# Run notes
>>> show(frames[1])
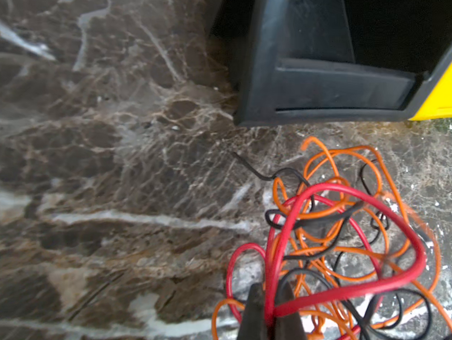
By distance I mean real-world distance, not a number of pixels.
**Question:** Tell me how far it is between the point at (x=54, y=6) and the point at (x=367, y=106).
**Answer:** 151 mm

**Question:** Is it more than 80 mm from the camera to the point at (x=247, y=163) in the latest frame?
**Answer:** Yes

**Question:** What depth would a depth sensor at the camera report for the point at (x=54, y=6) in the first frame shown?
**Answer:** 114 mm

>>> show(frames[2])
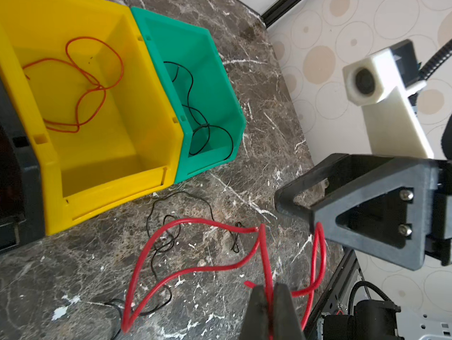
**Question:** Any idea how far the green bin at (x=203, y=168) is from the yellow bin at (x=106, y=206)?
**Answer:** 123 mm

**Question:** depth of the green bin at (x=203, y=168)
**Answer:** 334 mm

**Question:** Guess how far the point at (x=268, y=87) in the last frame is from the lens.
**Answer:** 606 mm

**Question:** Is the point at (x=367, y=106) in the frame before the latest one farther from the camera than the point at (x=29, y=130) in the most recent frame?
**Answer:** No

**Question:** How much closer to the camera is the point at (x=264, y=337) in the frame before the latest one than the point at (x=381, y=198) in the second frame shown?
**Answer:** 79 mm

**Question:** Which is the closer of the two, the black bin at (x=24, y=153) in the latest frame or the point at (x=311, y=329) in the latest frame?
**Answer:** The black bin at (x=24, y=153) in the latest frame

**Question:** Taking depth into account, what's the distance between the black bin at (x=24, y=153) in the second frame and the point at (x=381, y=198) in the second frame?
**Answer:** 235 mm

